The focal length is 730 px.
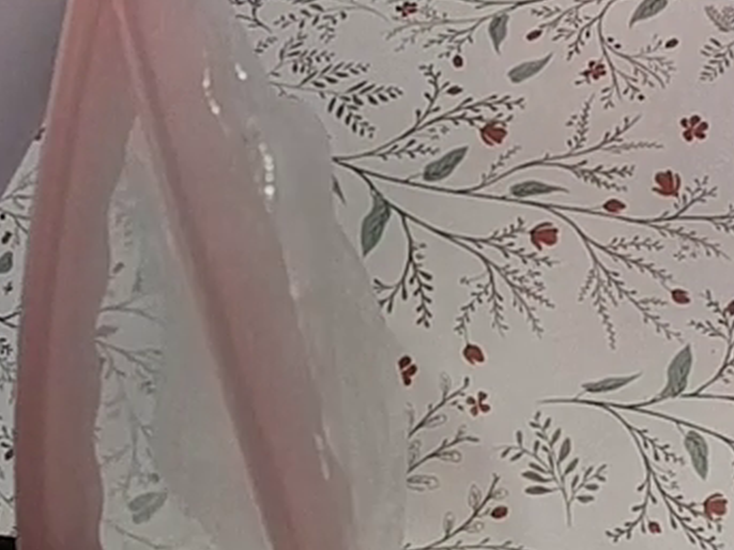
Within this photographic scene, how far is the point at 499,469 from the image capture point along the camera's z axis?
0.343m

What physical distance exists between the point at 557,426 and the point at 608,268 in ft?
0.283

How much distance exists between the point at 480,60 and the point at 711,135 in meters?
0.151

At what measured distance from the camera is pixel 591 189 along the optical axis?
38.4 centimetres

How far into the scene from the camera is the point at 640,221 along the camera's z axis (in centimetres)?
36.7

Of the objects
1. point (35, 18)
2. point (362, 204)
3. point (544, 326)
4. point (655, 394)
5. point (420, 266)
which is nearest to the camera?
point (655, 394)

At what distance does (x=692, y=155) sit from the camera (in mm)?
371

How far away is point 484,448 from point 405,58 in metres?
0.256

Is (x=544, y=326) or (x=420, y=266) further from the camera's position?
(x=420, y=266)

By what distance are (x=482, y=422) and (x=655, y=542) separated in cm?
10.5

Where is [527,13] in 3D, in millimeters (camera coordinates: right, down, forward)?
(106, -169, 448)

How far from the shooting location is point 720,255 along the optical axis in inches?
13.60

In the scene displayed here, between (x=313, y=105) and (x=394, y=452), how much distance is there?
0.237 m

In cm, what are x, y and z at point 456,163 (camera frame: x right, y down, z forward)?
(5.2, -6.5, 42.0)

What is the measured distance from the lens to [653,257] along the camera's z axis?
358mm

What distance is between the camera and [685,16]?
0.407 metres

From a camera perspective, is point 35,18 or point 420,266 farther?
point 35,18

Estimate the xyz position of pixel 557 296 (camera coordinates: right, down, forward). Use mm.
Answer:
(98, 10, 368)

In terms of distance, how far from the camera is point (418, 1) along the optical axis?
48.3 centimetres

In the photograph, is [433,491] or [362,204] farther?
[362,204]

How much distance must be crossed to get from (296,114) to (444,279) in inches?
6.45

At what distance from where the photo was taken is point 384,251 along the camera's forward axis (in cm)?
41.4

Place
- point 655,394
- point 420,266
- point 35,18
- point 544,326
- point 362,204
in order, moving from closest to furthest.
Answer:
point 655,394 < point 544,326 < point 420,266 < point 362,204 < point 35,18
